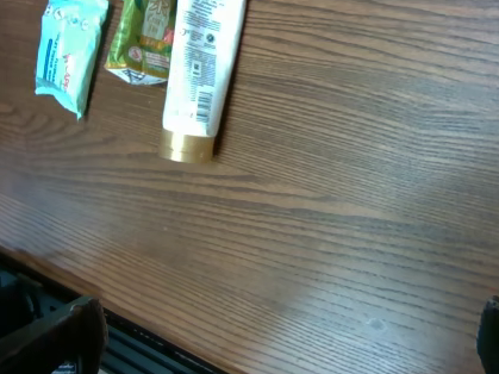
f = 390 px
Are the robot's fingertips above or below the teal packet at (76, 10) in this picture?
Below
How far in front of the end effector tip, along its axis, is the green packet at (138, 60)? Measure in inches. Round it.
Around 11 inches
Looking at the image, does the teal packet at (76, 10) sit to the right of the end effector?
No
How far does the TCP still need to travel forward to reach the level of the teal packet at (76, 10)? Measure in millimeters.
Around 374 millimeters
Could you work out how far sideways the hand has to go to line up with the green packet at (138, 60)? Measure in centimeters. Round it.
Left by 14 centimeters
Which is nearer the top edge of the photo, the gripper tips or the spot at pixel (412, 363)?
The gripper tips
